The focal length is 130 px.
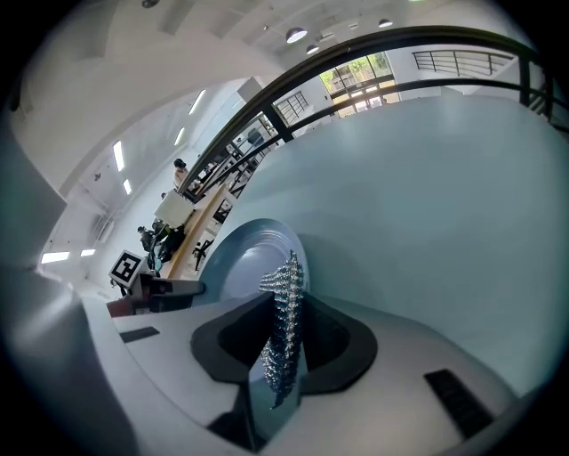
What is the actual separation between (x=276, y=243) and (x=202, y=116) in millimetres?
6434

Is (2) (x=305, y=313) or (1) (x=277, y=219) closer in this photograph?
(2) (x=305, y=313)

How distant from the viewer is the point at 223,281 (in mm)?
248

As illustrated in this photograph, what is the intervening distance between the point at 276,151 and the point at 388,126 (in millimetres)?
466

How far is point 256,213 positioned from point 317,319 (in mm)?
293

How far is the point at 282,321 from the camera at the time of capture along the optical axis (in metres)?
0.09

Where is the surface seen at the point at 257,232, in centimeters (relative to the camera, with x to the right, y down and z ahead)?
(-5.5, 1.0, 25.2)

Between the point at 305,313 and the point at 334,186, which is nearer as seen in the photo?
the point at 305,313

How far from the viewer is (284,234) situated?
0.20m

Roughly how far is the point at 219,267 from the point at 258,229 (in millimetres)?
123

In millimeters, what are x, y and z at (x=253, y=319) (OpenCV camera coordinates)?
(-21, 58, 74)

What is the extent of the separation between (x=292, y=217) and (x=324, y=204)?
6.2cm

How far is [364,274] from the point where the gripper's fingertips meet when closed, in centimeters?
9.0

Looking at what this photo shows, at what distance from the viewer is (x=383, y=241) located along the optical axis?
130 mm

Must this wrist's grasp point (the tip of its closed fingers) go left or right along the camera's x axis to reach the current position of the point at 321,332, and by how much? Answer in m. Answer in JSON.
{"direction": "right", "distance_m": 0.028}

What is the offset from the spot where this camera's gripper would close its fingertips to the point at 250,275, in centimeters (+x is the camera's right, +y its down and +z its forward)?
(-5.5, 3.0, 11.1)

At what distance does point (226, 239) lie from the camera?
27.1 centimetres

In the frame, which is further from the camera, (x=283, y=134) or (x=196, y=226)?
(x=196, y=226)

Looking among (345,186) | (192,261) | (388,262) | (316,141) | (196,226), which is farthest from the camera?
(192,261)

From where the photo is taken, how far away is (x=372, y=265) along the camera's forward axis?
0.12m

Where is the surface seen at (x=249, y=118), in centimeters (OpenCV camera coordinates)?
(-19.5, -57.5, 58.1)

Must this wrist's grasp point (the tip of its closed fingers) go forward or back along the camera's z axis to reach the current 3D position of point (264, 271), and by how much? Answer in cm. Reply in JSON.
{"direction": "forward", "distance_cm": 9.7}

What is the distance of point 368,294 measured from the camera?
4.39 inches

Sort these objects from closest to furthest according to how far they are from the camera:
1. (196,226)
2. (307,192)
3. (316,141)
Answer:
(307,192) → (316,141) → (196,226)

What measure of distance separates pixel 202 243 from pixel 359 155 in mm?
2631

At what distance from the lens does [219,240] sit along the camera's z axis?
14.70 inches

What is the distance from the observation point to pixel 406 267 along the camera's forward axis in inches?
4.01
